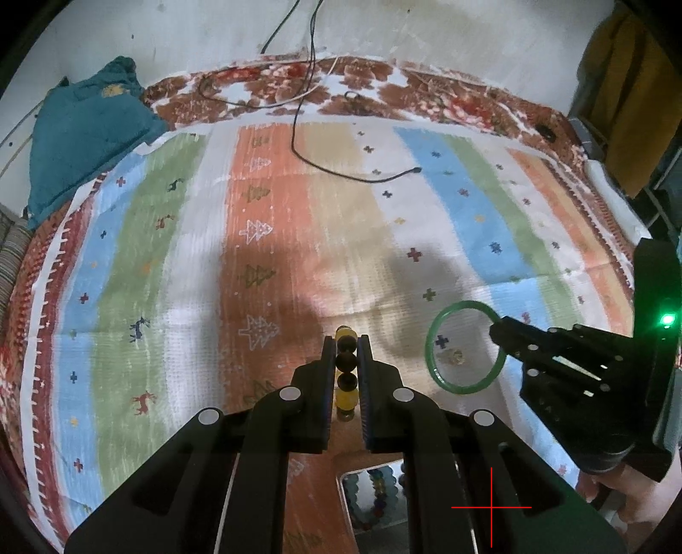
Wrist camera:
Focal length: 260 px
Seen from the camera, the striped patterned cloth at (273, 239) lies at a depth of 306 mm.
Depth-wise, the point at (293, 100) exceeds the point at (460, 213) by 121 mm.
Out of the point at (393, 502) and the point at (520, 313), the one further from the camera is the point at (520, 313).
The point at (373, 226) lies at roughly 336 mm from the camera.
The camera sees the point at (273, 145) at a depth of 400 mm.
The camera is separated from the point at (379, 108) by 531 mm.
